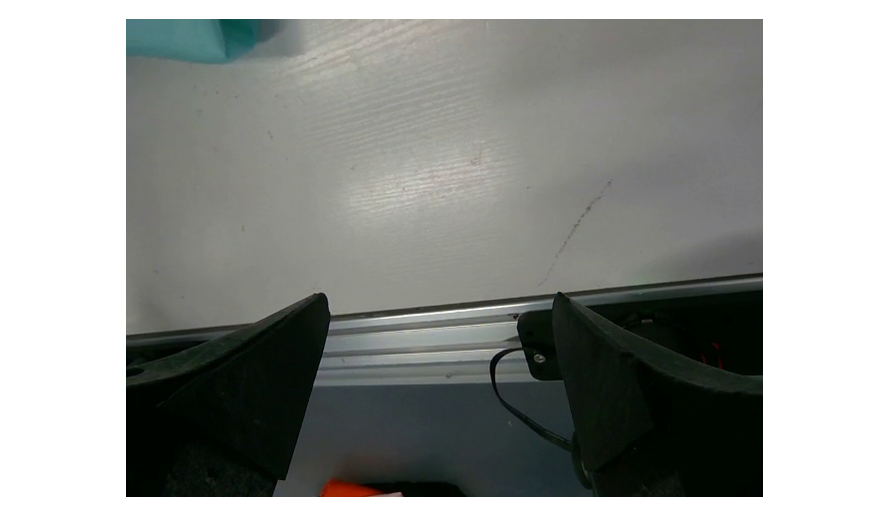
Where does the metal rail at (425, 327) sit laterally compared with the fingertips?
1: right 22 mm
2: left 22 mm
2: left 22 mm
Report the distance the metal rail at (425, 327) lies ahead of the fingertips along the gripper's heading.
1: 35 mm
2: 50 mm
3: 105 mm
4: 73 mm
3: 105 mm
